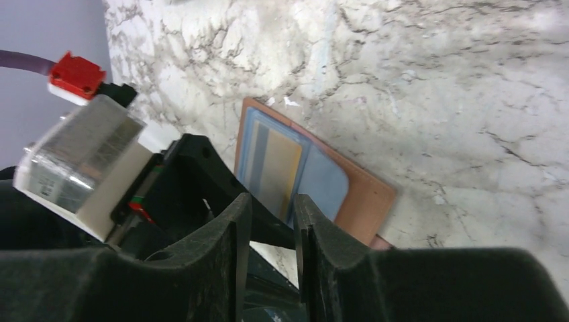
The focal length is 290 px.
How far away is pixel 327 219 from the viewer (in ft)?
0.35

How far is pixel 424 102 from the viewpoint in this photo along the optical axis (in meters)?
0.16

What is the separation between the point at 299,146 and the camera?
0.23 m

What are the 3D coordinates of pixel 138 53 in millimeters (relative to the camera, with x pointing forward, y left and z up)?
(442, 227, 168)

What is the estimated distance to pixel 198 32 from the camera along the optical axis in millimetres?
310

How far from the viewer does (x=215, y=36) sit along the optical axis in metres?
0.29

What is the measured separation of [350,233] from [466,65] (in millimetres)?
129

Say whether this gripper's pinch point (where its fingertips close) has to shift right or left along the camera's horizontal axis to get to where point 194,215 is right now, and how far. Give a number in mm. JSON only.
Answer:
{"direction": "left", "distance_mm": 59}

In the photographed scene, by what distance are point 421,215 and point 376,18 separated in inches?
4.77

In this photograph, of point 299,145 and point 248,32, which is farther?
point 248,32

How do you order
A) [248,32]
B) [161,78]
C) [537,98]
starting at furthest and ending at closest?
1. [161,78]
2. [248,32]
3. [537,98]

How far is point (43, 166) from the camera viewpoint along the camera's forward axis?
0.363ft

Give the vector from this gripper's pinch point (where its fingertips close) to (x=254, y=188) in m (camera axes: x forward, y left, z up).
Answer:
(0.146, 0.026, -0.007)

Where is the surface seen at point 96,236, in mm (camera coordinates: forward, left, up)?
(153, 101, -39)

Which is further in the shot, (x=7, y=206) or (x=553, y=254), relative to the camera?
(x=7, y=206)

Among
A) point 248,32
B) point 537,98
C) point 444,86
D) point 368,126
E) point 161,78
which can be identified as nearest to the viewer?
point 537,98

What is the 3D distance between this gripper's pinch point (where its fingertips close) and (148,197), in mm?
73

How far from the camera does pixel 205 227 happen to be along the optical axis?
0.320 ft

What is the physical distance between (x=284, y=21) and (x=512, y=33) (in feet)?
0.48

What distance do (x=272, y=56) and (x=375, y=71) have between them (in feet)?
0.31

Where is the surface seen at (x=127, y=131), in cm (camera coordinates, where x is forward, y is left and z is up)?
(12.7, 7.0, 1.4)

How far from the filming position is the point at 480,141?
0.15m

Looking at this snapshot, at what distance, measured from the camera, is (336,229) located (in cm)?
9.7

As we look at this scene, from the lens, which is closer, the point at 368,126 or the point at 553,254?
the point at 553,254

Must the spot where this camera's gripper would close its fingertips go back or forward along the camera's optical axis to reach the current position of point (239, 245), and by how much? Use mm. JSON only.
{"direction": "back", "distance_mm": 50}

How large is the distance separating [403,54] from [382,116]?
3.8 centimetres

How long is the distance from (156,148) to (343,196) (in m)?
0.38
